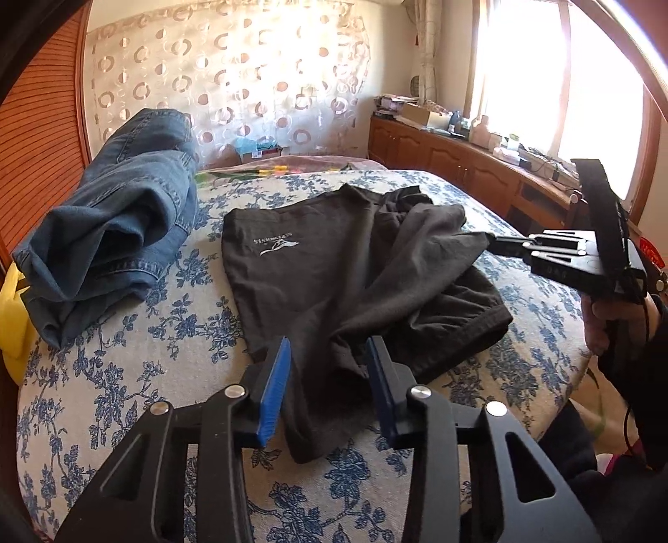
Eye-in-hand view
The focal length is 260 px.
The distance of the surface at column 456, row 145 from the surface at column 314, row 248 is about 5.3 feet.
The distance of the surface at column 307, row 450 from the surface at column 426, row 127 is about 6.5 feet.
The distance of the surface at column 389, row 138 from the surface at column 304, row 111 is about 2.4 feet.
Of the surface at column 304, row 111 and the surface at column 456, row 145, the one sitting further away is the surface at column 304, row 111.
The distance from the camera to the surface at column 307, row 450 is 0.4 feet.
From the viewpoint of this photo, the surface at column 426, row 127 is 5.0 feet away.
